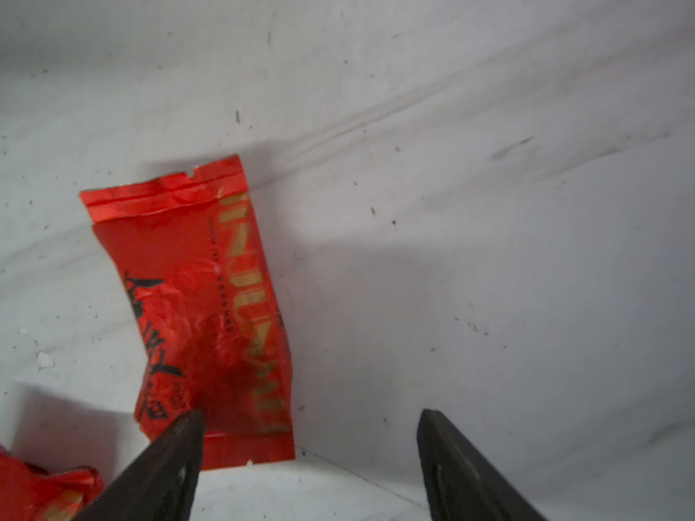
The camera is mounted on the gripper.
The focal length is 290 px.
How far back from the lens is the spot at pixel x=243, y=69 (millimeters)? A rough figure will do. Don't use digits.
Answer: One hundred fifteen millimetres
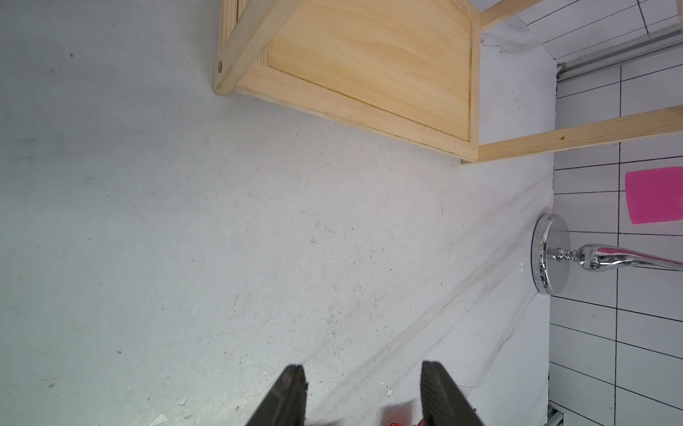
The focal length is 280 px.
How far back from the lens is the spot at pixel x=48, y=241 (millimeters)? A rough figure will do. Don't use digits.
Answer: One hundred fifty-two millimetres
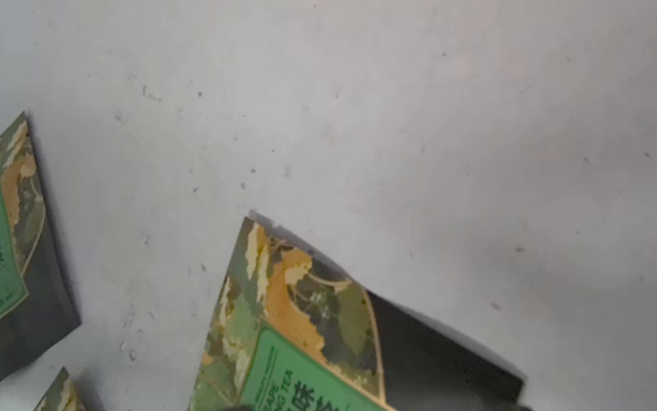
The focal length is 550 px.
How far back from the lens is the spot at pixel x=632, y=220 (millimeters)? A rough figure will do. Don't use digits.
Answer: One hundred thirteen millimetres
